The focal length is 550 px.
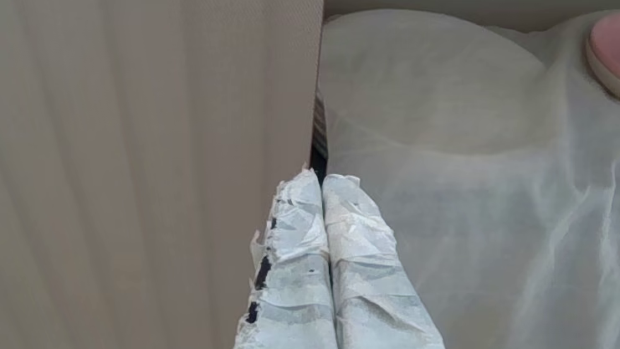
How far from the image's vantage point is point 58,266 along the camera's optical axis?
41.7 cm

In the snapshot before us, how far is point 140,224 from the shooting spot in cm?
39.6

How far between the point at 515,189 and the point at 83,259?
1.145 ft

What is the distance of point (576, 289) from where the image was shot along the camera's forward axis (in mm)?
502

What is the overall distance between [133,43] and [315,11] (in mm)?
104

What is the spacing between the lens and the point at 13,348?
1.572 ft

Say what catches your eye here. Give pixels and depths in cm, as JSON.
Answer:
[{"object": "ribbed beige cabinet door", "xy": [33, 168], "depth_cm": 35.6}]

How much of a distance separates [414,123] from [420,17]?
0.616 ft

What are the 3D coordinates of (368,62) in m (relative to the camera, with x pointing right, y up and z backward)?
(0.056, 0.108, -0.547)

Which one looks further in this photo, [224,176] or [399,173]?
[399,173]

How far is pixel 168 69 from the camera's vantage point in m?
0.322

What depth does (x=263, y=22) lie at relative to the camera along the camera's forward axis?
0.311m

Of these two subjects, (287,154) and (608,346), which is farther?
(608,346)

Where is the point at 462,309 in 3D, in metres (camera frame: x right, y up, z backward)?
(0.144, -0.128, -0.517)

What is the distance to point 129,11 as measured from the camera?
0.979 feet

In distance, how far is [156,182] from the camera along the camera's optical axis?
37.4 centimetres

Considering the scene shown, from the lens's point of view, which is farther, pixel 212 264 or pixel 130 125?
pixel 212 264

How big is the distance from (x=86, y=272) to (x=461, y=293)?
1.084 feet
